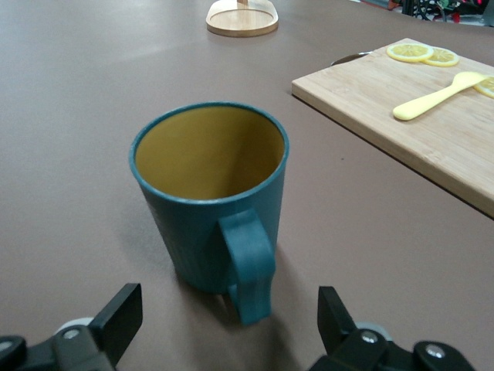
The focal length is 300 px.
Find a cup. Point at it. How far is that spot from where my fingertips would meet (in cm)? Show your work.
Where the fingertips would meet: at (230, 302), depth ~ 16.4 cm
Cup: at (208, 162), depth ~ 21.0 cm
Ahead = object depth - fingertip depth = 21.0 - 16.4 = 4.6 cm
Right of the fingertips ~ -1.8 cm
Down from the fingertips ~ -8.0 cm
Straight-line distance = sqrt(ahead**2 + right**2 + down**2) = sqrt(4.6**2 + (-1.8)**2 + (-8.0)**2) = 9.4 cm
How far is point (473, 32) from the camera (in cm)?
50.0
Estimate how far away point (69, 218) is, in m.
0.242
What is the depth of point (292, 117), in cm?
34.2
